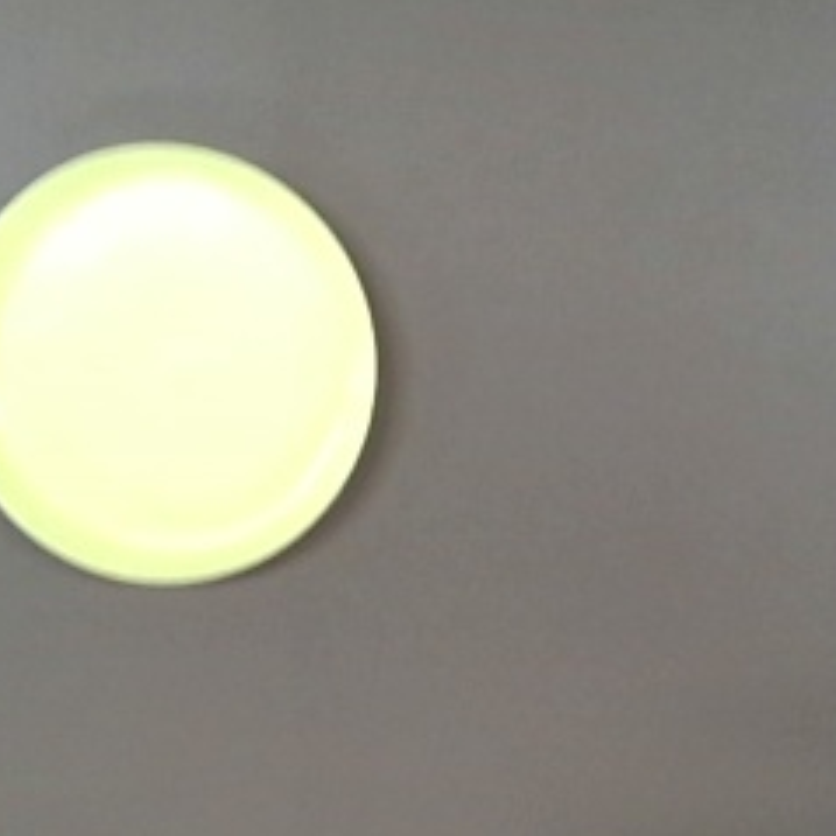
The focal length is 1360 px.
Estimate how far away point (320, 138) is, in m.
0.587
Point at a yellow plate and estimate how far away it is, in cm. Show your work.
Position in the image: (162, 334)
Edges: (162, 145), (162, 582)
Apparent size = 582 - 145 = 437 px
Real size ≈ 18.9 cm
Depth = focal length · real size / apparent size = 1360 · 18.9 / 437 = 58.8 cm
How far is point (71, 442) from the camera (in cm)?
60.1
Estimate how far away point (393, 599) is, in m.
0.607
